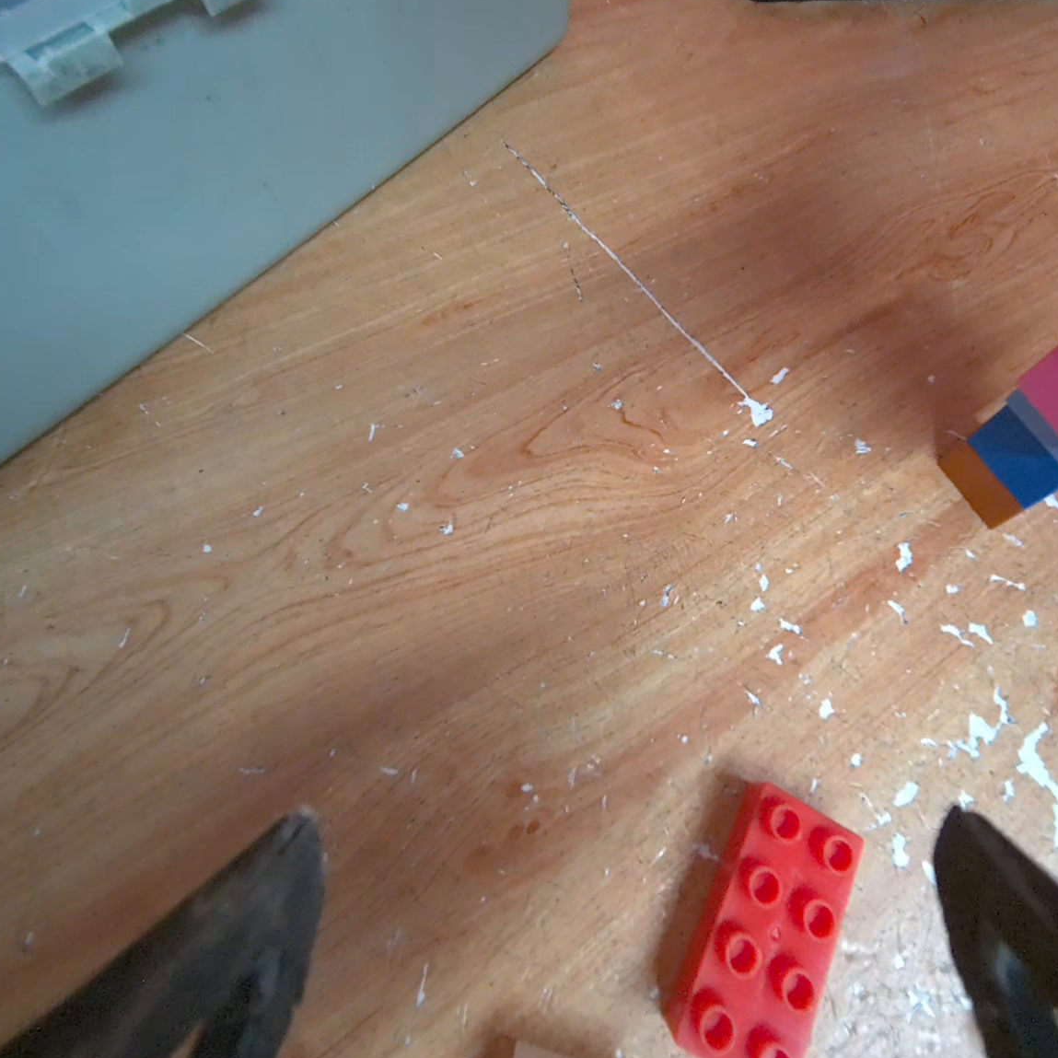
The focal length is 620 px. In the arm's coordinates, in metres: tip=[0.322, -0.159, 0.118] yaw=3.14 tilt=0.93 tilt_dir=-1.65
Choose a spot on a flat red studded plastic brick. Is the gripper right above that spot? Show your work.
Flat red studded plastic brick: at (767, 923)
Where the gripper would land: (587, 832)
Gap right in the image ≈ 0.048 m
Gap up in the image ≈ -0.021 m
Image right, in the arm's axes = (cos(yaw), sin(yaw)) = (cos(3.14), sin(3.14)) = (-1.000, 0.002)
Image up, in the arm's axes = (-sin(yaw), cos(yaw)) = (-0.002, -1.000)
Move = gap right * image right + gap up * image up = 0.048 * (-1.000, 0.002) + (-0.021) * (-0.002, -1.000) = (-0.048, 0.021) m
New position = tip + move = (0.322, -0.159) + (-0.048, 0.021) = (0.274, -0.138) m
Length of the move = sqrt((-0.048)^2 + 0.021^2) = 0.052 m
Lined up (within 0.02 m)? 0.052 >= 0.02, so no
